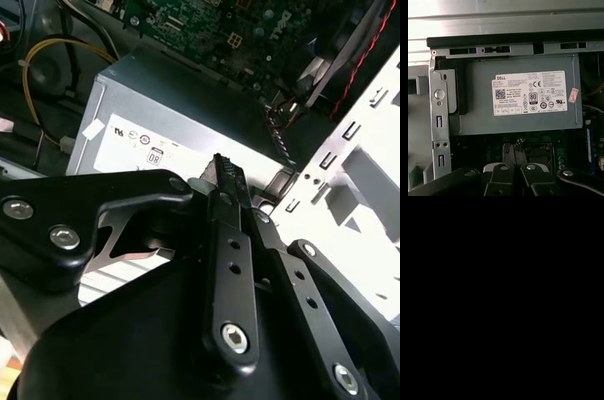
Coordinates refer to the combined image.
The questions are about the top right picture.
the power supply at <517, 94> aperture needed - 0.079 m
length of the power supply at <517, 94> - 0.137 m
